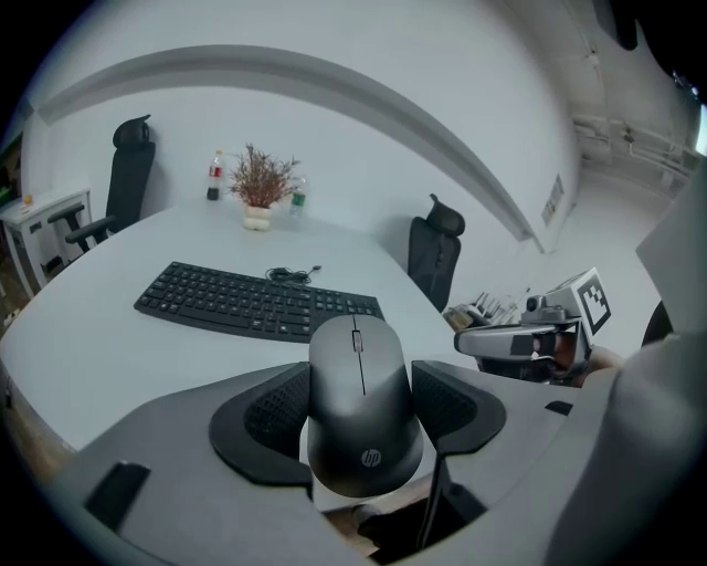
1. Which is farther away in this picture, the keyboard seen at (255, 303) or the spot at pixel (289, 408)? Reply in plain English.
Between the keyboard seen at (255, 303) and the spot at pixel (289, 408), the greater distance from the camera belongs to the keyboard seen at (255, 303).
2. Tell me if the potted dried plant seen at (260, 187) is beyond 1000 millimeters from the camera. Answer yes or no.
no
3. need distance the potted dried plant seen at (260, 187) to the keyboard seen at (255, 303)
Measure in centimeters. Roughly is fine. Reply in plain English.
The distance separating the potted dried plant seen at (260, 187) and the keyboard seen at (255, 303) is roughly 41 centimeters.
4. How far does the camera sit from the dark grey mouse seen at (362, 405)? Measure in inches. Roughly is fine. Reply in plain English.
Seen from the camera, the dark grey mouse seen at (362, 405) lies at a depth of 3 inches.
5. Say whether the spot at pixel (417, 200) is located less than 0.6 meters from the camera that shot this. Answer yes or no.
no
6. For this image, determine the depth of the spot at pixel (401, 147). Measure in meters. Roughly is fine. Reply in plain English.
The estimated depth of the spot at pixel (401, 147) from the camera is 0.77 meters.
